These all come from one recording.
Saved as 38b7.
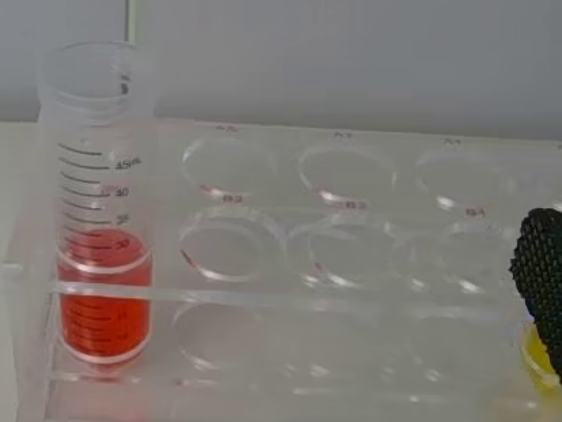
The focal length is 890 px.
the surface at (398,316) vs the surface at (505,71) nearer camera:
The surface at (398,316).
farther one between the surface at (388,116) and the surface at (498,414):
The surface at (388,116).
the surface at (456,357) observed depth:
31.5 centimetres.
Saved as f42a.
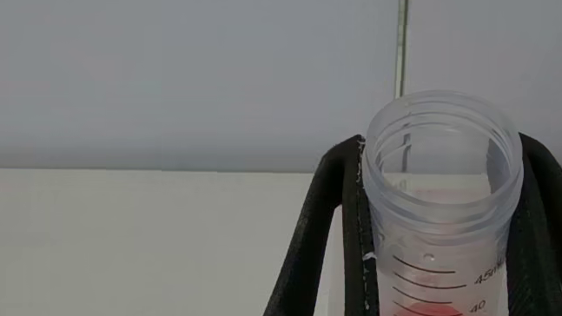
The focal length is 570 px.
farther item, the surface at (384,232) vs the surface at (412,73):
The surface at (412,73).
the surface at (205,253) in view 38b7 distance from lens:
32.3 centimetres.
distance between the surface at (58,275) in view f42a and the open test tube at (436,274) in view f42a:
19.8 centimetres.
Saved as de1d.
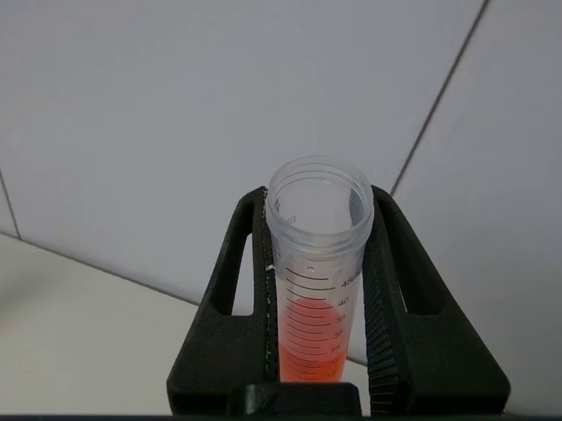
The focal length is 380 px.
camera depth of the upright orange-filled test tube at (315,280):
11.0 centimetres.
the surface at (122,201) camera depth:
39.6 centimetres.
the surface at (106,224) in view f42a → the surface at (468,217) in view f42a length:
21.9 centimetres.
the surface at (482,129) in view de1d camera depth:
26.9 centimetres.
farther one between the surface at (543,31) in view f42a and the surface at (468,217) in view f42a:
The surface at (543,31) in view f42a.
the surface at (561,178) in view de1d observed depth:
27.5 centimetres.
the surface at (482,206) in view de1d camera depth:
30.2 centimetres.
